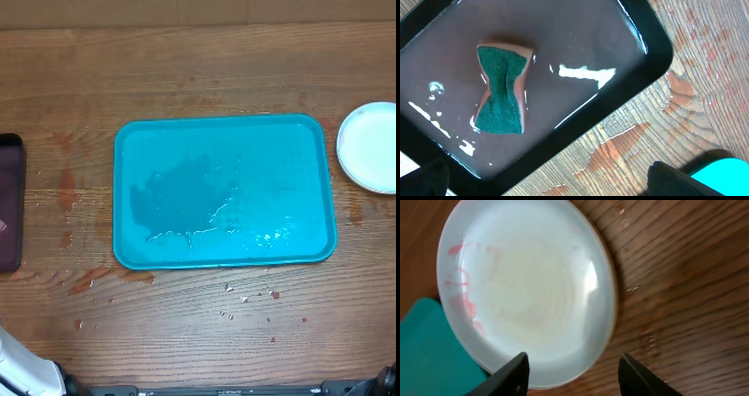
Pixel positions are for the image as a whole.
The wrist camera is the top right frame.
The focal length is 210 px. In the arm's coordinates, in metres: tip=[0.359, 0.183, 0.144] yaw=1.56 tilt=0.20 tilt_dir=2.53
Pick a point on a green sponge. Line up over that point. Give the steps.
Green sponge: pixel (502, 90)
Going straight down, the gripper lands at: (532, 91)
Error right in the image ≈ -0.032 m
Error up in the image ≈ 0.007 m
Image right, in the arm's axes = (cos(yaw), sin(yaw)) = (cos(1.56), sin(1.56)) = (0.011, 1.000)
Image up, in the arm's axes = (-sin(yaw), cos(yaw)) = (-1.000, 0.011)
Move = error right × image right + error up × image up = -0.032 × (0.011, 1.000) + 0.007 × (-1.000, 0.011) = (-0.007, -0.032) m
Target = tip + move = (0.359, 0.183) + (-0.007, -0.032) = (0.352, 0.151) m
Length of the move = √((-0.007)² + (-0.032)²) = 0.033 m
Lined up before the move (within 0.02 m)? 0.033 ≥ 0.02, so no
